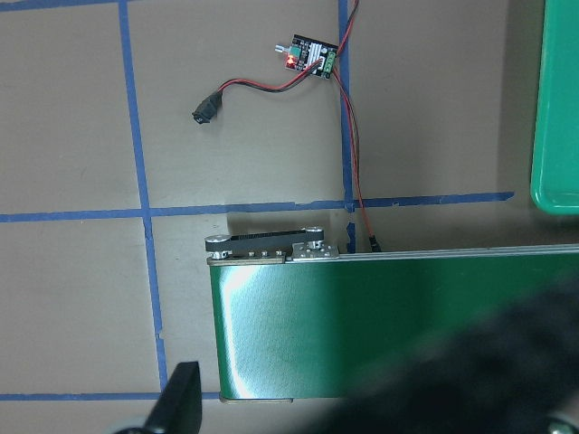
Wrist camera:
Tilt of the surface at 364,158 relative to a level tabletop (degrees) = 0°
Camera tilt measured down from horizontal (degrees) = 80°
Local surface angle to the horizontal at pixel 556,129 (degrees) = 4°
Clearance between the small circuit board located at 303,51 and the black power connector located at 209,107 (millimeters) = 77 mm
